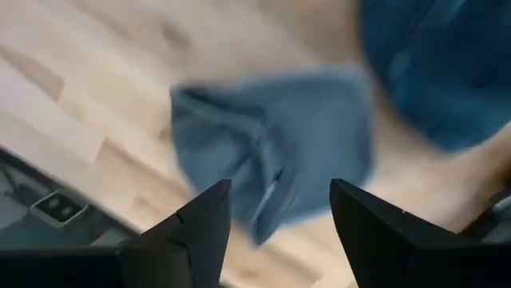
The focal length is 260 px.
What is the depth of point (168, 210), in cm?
34.2
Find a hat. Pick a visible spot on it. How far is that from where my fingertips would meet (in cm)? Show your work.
Where the fingertips would meet: at (285, 188), depth ≈ 10.9 cm
Hat: at (271, 153), depth ≈ 28.6 cm
Ahead = object depth − fingertip depth = 28.6 − 10.9 = 17.7 cm
Right of the fingertips ≈ 0.2 cm
Down from the fingertips ≈ -0.8 cm
Distance = √(ahead² + right² + down²) = √(17.7² + 0.2² + (-0.8)²) = 17.7 cm
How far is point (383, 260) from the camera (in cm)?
6.9
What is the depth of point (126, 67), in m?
0.30
